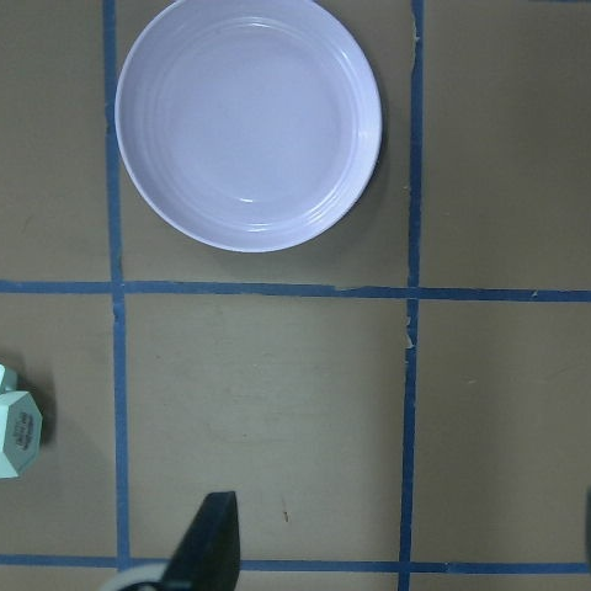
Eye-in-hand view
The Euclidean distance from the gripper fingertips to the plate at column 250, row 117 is 0.367m.
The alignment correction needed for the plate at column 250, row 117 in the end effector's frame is 0.103m to the left and 0.168m up.
